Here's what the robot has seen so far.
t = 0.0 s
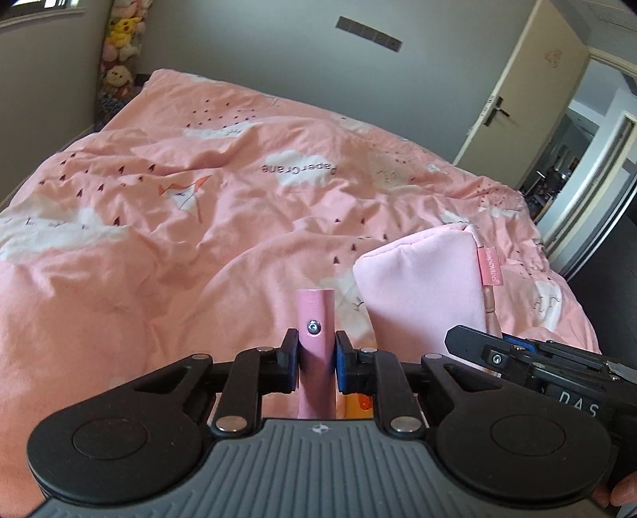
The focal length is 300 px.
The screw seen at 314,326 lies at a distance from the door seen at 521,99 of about 95in.
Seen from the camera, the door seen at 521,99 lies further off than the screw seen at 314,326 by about 56in.
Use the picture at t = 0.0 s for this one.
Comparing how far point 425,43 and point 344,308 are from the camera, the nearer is point 344,308.
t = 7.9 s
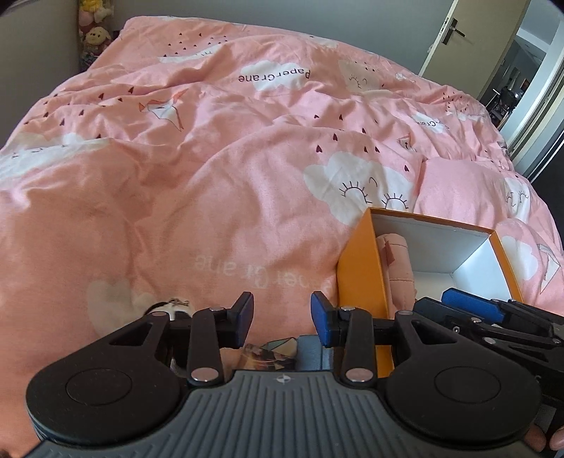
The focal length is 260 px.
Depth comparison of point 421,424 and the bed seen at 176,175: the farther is the bed seen at 176,175.
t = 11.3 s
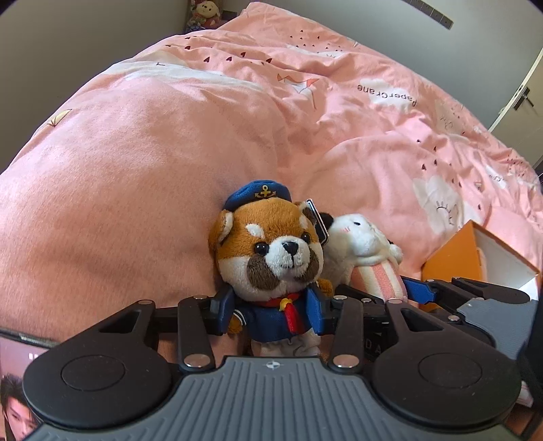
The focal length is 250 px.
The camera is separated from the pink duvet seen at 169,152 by 6in.
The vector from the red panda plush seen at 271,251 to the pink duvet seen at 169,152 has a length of 4in.
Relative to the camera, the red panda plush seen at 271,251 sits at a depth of 5in.
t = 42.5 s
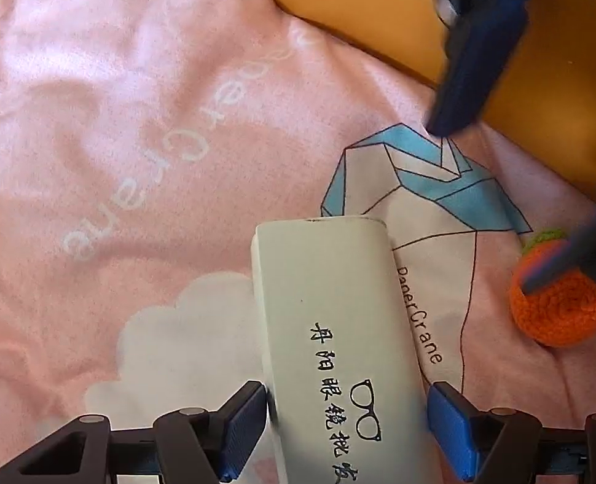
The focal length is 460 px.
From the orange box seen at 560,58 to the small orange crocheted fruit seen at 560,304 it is 4in.
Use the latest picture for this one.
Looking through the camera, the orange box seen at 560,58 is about 5in away.
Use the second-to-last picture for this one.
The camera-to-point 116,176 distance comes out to 5in.
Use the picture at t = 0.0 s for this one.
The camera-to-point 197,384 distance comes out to 3in.
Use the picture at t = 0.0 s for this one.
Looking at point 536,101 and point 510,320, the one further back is point 536,101.
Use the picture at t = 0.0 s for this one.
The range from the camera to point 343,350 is 4in.
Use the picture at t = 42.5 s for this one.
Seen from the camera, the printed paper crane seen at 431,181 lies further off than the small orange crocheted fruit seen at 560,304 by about 2in.
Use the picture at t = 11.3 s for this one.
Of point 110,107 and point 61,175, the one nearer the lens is point 61,175.
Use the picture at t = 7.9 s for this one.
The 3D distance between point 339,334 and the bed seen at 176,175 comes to 12in.
